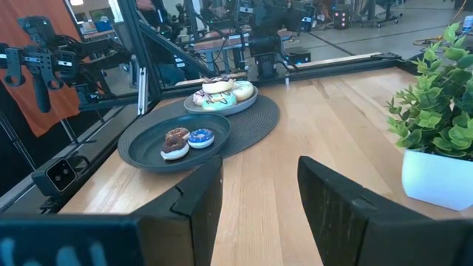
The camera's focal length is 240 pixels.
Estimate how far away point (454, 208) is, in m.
0.245
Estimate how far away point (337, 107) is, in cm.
50.6
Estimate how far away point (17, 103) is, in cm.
204.0
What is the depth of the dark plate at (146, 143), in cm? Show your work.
Physical span ≈ 18.1 cm
Edges: (129, 156), (229, 131)
Span in pixels = √((229 - 129)² + (156 - 131)²) = 103 px
Distance from the camera = focal length · physical span / span in pixels = 240 · 18.1 / 103 = 42.2 cm
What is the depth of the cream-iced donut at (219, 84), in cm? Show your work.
Physical span ≈ 7.5 cm
Edges: (202, 86), (233, 83)
Span in pixels = √((233 - 202)² + (86 - 83)²) = 31 px
Distance from the camera = focal length · physical span / span in pixels = 240 · 7.5 / 31 = 58.1 cm
